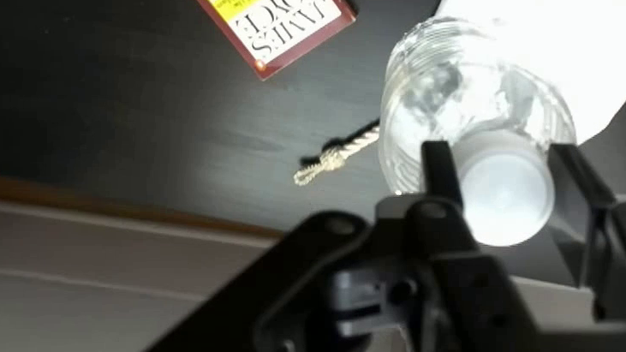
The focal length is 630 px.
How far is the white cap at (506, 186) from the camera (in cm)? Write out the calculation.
Physical size: about 3.0 cm
Endpoints: (495, 130), (517, 243)
Size in the image = sqrt((517 - 495)^2 + (243 - 130)^2) = 115 px
Distance from the camera = focal length * physical size / size in the image = 630 * 3.0 / 115 = 16.4 cm
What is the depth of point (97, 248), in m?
1.123
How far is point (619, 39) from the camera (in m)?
0.480
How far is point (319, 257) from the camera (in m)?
0.110
